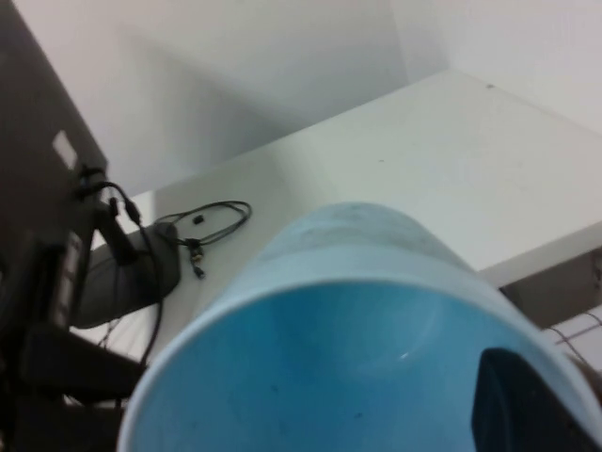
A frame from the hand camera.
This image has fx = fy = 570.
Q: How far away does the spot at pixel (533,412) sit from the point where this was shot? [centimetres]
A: 8.6 cm
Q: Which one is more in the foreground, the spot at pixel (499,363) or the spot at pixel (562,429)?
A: the spot at pixel (562,429)
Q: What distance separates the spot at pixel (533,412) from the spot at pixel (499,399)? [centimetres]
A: 0.9 cm
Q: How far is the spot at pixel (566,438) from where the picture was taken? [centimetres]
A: 7.9 cm
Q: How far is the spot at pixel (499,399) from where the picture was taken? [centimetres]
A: 9.4 cm
